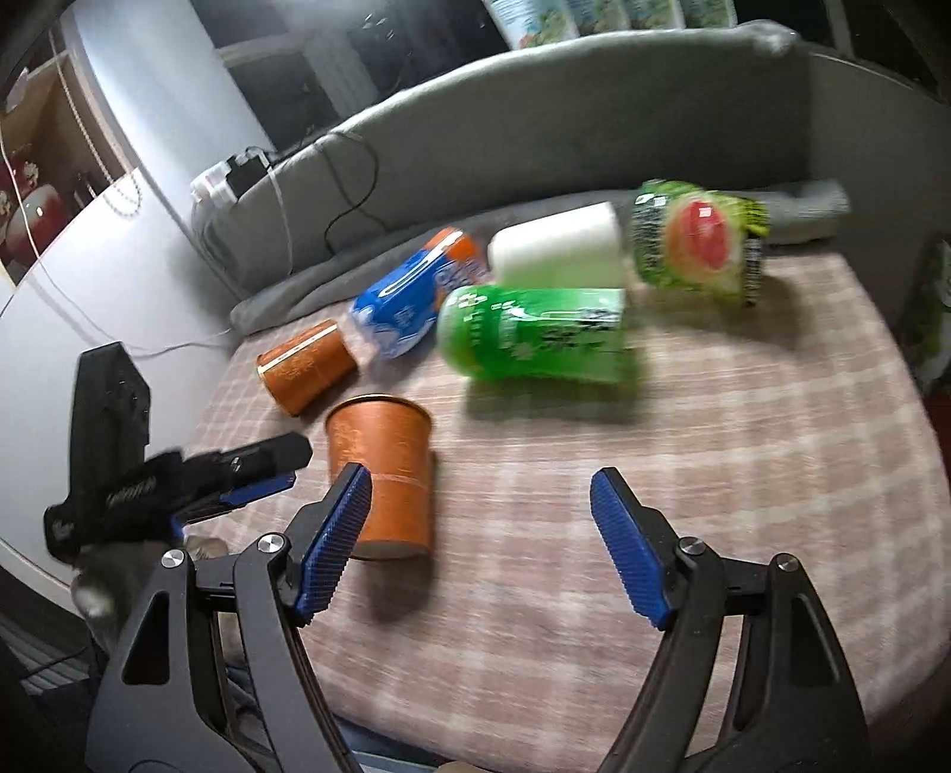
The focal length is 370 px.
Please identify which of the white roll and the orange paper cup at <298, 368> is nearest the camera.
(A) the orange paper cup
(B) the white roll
(B)
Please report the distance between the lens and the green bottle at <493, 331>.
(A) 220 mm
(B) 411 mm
(A)
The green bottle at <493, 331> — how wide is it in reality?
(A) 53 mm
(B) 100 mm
(A)
